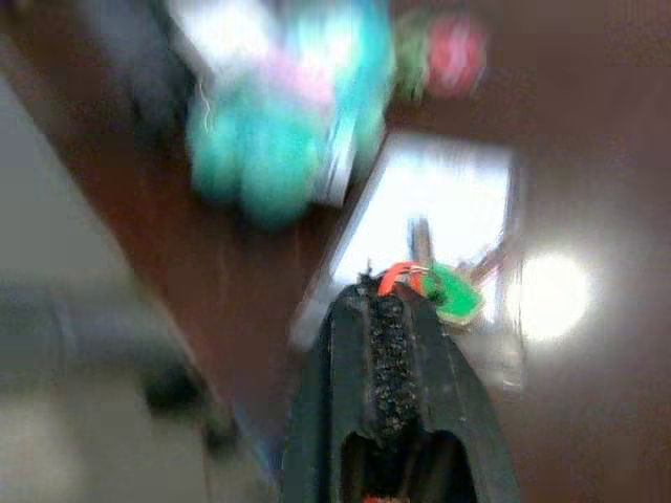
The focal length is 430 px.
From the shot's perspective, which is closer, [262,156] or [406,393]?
[406,393]

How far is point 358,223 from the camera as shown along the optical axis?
170 millimetres

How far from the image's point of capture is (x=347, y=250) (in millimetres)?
164

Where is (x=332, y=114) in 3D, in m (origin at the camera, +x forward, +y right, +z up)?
(0.148, -0.001, 0.046)

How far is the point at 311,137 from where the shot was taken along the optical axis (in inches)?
5.84

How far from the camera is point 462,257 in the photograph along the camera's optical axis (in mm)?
156

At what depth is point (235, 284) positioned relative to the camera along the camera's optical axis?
165 millimetres

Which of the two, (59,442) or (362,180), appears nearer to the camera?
(362,180)

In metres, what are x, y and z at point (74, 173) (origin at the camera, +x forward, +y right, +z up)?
(0.196, -0.121, 0.034)

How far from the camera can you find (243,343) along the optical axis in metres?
0.154

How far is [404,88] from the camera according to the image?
0.660 feet

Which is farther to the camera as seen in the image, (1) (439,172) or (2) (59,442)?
(2) (59,442)

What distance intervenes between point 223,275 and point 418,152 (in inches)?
3.83

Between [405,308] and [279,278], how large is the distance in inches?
3.27

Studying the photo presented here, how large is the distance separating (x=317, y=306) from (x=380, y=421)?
0.298 feet

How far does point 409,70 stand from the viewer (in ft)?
0.669
